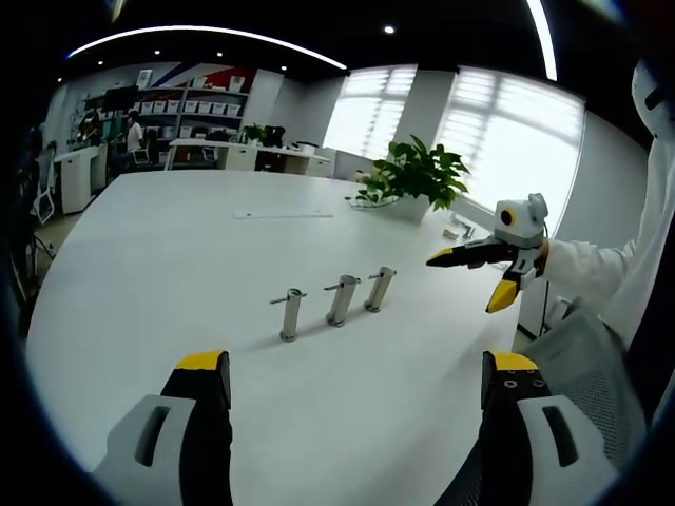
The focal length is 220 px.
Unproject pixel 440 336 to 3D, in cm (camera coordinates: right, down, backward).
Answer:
(13.2, 12.0, -30.0)

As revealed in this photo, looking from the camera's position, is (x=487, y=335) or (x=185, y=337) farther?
(x=487, y=335)

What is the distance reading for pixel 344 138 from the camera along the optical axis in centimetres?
367.9

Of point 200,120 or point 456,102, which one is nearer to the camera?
point 456,102

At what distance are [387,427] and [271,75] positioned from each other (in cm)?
612.6

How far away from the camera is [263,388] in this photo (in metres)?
0.164

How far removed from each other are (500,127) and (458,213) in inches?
47.46

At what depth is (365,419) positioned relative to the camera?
16.5 cm

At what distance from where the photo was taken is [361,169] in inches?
72.51

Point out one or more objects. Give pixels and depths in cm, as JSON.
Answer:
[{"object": "potted plant", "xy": [418, 174], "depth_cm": 81.4}]

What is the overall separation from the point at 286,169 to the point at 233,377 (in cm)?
380.4

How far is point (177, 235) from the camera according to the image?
316 millimetres

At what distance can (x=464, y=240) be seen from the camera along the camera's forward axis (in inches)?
37.56

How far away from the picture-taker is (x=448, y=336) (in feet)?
0.999

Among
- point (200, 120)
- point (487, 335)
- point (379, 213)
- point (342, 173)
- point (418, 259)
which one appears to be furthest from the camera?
point (200, 120)

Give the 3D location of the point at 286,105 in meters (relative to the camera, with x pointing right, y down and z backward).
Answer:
(-1.629, -3.733, -4.431)

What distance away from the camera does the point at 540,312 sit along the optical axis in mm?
1658

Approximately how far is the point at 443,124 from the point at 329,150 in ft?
7.210
